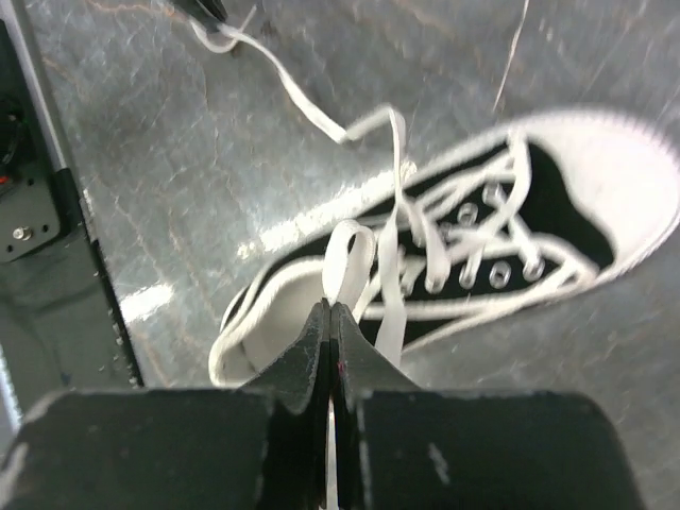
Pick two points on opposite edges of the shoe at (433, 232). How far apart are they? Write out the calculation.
Real span ~ 8.2 cm
Opposite edges: (414, 174), (465, 327)
Span in the image = sqrt((465 - 414)**2 + (327 - 174)**2) = 161 px
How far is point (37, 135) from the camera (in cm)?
32.6
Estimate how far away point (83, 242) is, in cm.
32.0
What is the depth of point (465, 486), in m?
0.029
